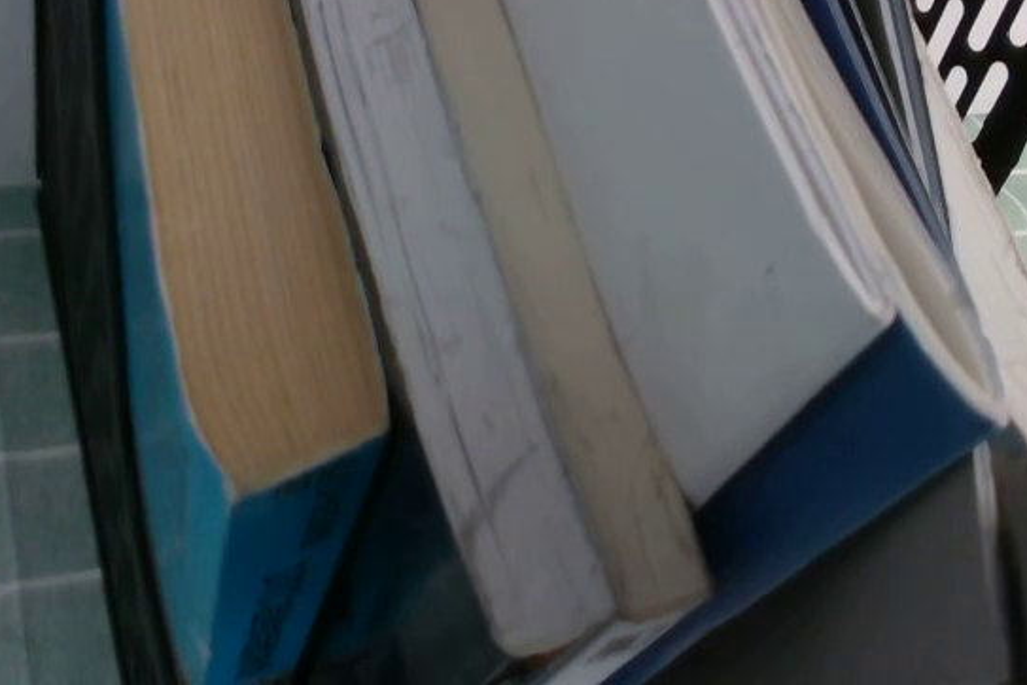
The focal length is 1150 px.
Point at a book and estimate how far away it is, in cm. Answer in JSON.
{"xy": [494, 315], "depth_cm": 15.6}
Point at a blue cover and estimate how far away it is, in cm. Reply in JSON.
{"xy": [246, 562], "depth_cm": 16.2}
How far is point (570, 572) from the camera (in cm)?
14.0
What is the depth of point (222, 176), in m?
0.160
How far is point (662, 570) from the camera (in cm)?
14.2
